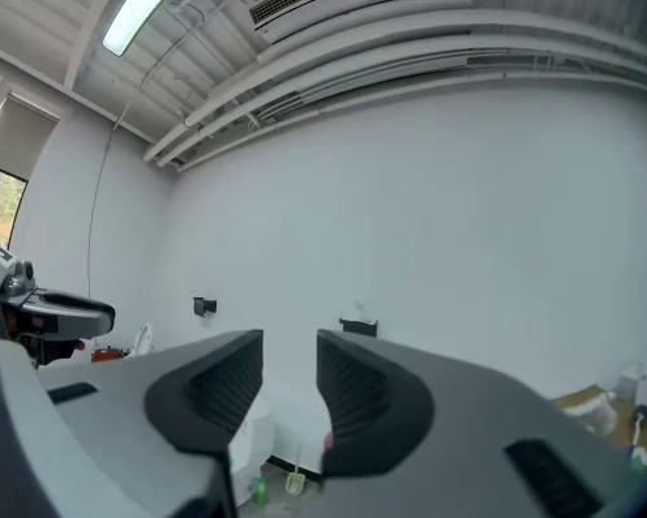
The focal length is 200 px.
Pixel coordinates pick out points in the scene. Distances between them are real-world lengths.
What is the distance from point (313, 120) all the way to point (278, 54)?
0.524 metres

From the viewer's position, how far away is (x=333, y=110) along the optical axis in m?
1.107

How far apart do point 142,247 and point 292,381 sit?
2.003m

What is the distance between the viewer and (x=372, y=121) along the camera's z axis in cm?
106.2

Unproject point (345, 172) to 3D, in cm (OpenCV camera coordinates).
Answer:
(13.7, -49.8, 108.7)

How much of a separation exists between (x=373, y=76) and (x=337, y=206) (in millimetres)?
908

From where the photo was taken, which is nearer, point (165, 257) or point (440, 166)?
point (440, 166)

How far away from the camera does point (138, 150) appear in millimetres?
1391

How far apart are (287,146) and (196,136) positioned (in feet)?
2.779

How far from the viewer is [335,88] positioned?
1.048m

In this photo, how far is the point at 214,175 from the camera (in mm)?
1558

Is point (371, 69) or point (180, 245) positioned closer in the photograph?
point (371, 69)

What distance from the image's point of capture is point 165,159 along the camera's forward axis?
4.836 feet

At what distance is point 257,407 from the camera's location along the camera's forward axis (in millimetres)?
855

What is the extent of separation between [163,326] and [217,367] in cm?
221.0

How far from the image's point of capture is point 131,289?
1.465 meters

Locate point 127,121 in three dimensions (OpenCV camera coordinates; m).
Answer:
(-1.996, -1.378, 1.103)

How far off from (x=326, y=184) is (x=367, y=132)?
1.390 feet

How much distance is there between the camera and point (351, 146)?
1093mm

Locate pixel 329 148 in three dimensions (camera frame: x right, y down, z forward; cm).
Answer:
(5.5, -70.7, 114.7)

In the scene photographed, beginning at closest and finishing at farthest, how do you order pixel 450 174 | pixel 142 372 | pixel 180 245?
pixel 142 372
pixel 450 174
pixel 180 245

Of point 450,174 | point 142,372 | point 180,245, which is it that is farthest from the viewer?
point 180,245

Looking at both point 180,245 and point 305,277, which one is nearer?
point 305,277
